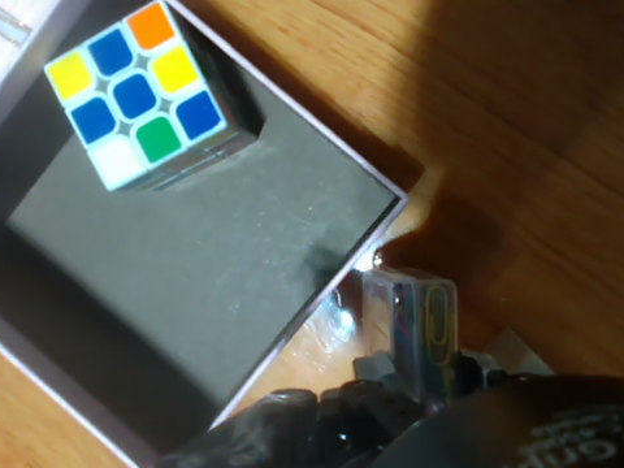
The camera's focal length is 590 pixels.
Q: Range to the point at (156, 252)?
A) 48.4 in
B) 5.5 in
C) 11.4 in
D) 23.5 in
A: C)
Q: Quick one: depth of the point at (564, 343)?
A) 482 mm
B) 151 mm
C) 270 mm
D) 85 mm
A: C)
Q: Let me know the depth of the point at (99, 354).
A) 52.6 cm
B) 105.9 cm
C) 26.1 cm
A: C)
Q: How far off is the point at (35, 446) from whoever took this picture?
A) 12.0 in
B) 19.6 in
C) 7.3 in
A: A)
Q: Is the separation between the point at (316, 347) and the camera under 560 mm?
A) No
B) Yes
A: B)
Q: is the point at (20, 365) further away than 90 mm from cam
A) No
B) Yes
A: B)
